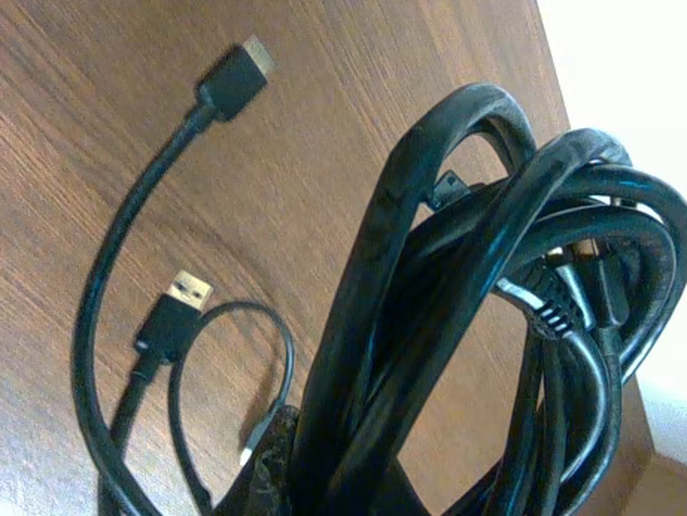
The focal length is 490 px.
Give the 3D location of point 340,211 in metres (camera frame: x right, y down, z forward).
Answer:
(-0.002, -0.035, 0.364)

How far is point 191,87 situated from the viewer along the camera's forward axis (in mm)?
283

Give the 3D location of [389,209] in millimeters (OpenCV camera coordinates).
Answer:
(7, -7, 73)

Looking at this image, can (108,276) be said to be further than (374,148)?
No

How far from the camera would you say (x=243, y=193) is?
31.4cm

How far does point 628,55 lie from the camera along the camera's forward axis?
444mm

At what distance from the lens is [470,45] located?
0.421 m

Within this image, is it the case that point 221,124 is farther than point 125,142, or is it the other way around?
point 221,124

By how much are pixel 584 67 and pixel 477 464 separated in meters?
0.431

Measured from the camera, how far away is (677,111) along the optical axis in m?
0.449

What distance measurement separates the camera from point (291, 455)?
72mm

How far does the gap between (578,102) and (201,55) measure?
40.3 cm

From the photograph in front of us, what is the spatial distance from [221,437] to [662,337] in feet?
2.085

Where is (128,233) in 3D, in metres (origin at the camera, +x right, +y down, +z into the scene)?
(-0.122, -0.014, 0.273)

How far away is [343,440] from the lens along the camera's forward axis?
70mm

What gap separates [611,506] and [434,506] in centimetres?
50.9

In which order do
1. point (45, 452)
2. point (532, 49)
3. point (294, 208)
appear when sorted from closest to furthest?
1. point (45, 452)
2. point (294, 208)
3. point (532, 49)

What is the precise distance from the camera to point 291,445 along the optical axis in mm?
74

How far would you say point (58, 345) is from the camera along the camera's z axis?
0.261m

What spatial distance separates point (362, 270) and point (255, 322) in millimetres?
274

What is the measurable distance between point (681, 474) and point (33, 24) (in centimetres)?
111.3

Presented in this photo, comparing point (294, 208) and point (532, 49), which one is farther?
point (532, 49)

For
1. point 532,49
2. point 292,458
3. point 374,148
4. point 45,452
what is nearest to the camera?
point 292,458
